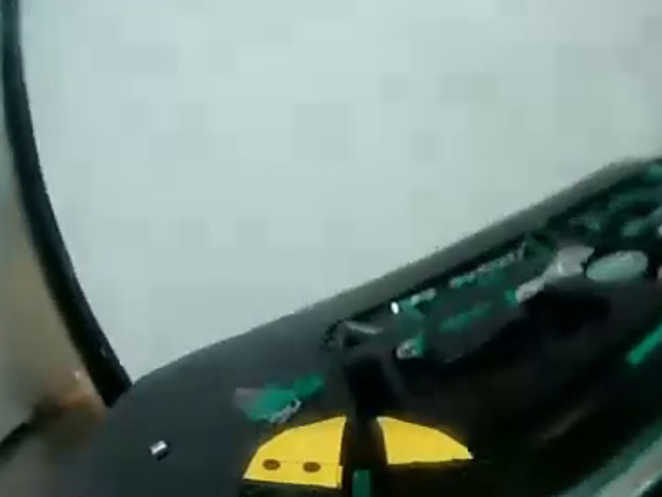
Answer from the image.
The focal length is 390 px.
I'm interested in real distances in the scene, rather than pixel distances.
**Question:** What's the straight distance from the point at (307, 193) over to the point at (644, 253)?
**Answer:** Roughly 21.4 in in a straight line.

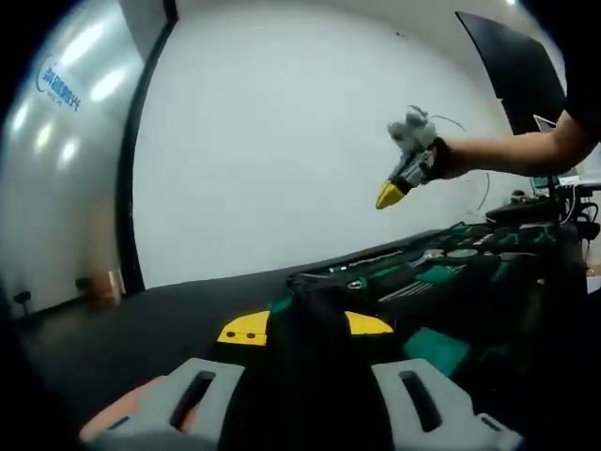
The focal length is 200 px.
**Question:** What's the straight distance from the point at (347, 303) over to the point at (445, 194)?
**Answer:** Roughly 39.2 in in a straight line.

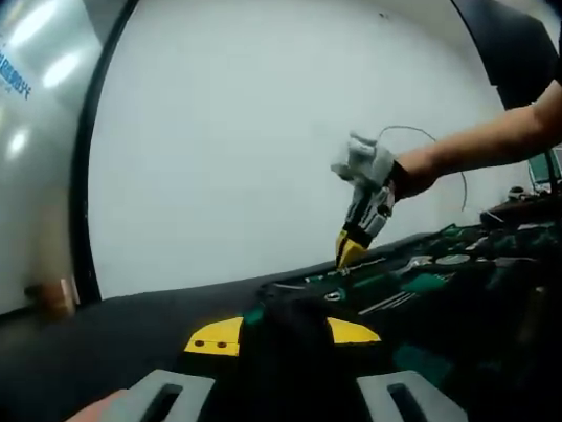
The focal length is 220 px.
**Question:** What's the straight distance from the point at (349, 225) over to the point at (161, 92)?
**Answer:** Roughly 28.4 in in a straight line.

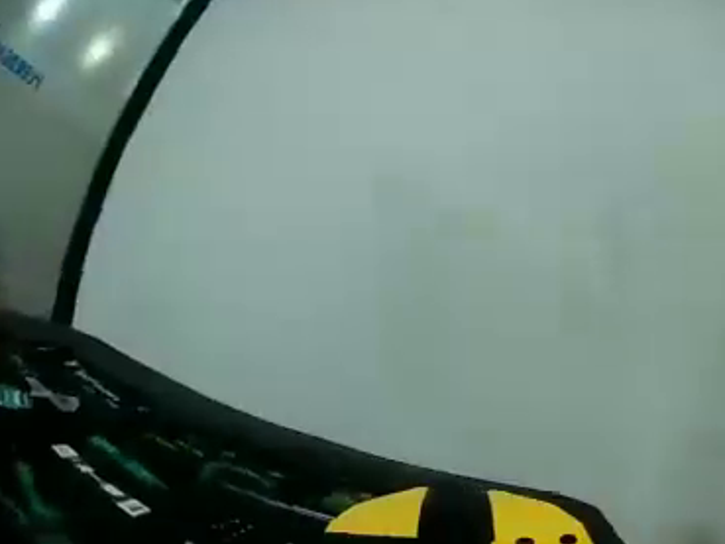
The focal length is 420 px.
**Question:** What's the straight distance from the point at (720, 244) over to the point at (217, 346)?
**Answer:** Roughly 34.2 in in a straight line.

